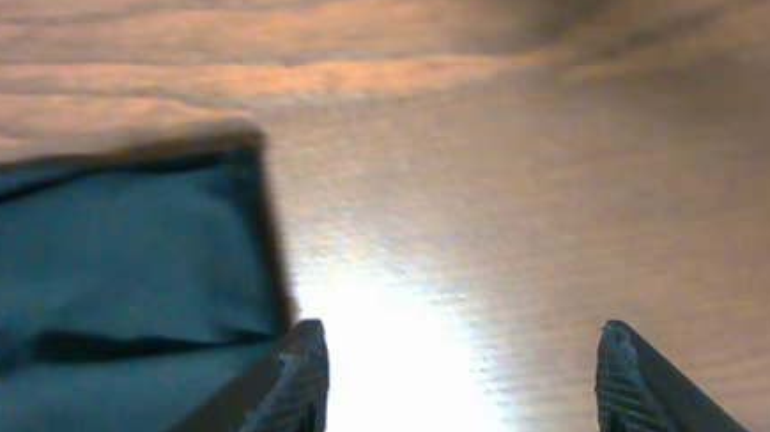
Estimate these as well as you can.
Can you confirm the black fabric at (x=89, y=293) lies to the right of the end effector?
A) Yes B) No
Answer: B
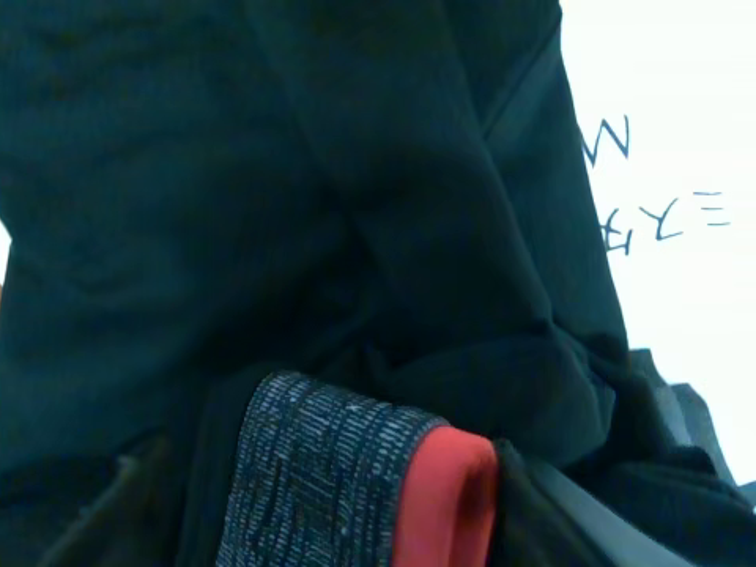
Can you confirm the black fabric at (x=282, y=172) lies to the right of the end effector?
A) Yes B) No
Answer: B
